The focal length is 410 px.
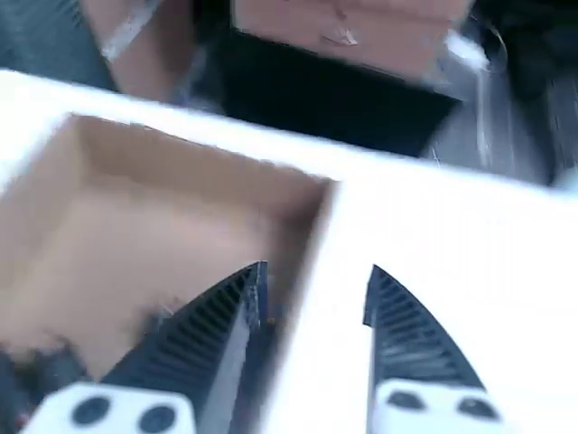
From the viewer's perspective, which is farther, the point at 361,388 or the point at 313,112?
the point at 313,112

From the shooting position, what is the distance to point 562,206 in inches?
10.55

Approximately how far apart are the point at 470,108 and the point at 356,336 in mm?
1370

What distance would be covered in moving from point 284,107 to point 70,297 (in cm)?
79.1

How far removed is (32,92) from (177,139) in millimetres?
160

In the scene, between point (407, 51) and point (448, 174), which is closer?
point (448, 174)

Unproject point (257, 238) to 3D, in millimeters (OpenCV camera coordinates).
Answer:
(-23, 12, 240)

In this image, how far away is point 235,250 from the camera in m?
0.235

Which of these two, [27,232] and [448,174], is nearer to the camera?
[27,232]

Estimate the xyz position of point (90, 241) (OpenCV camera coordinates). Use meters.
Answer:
(-0.118, 0.014, 0.233)

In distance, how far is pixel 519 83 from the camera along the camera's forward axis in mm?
1464

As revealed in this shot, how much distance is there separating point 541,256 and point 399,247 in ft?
0.282

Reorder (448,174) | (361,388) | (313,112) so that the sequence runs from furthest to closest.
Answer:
(313,112)
(448,174)
(361,388)

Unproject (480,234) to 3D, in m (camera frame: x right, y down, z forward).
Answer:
(0.113, 0.011, 0.252)

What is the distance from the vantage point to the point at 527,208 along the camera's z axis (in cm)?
26.6

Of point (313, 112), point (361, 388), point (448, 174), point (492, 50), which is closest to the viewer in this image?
point (361, 388)

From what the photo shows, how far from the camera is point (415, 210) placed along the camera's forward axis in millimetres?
260

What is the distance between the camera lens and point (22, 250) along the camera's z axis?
0.707 ft

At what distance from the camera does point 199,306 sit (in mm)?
109

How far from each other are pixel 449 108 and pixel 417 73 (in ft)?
0.929

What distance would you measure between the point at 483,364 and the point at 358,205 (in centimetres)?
11.2

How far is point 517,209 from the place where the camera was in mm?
265

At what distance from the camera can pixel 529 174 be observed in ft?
4.073
